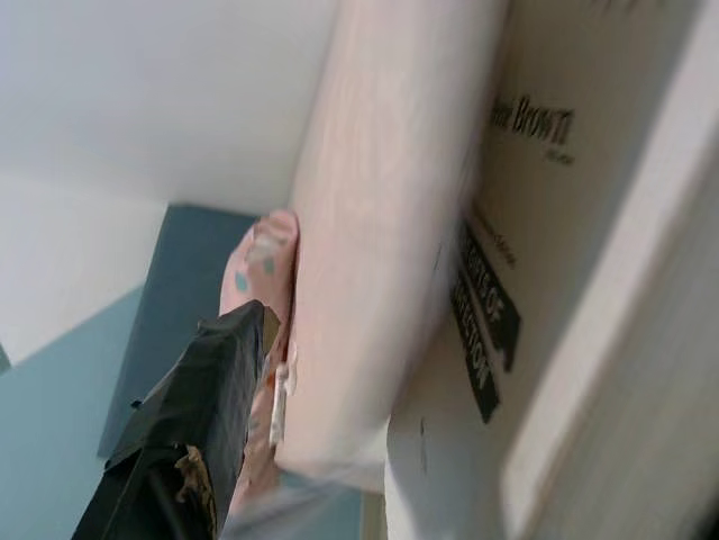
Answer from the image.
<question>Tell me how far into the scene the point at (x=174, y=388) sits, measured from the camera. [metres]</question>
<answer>0.075 m</answer>
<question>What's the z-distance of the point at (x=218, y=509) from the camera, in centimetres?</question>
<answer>7.2 cm</answer>
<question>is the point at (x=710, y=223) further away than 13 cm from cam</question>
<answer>no</answer>
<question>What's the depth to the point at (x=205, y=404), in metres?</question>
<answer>0.072 m</answer>
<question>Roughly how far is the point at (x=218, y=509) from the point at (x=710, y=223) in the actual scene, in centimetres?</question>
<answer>9.9 cm</answer>
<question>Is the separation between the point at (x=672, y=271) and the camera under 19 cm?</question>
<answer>yes</answer>
